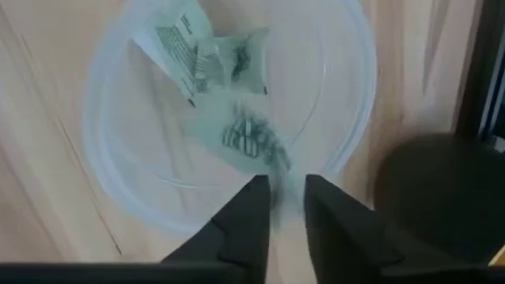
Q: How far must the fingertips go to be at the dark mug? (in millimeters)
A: 179
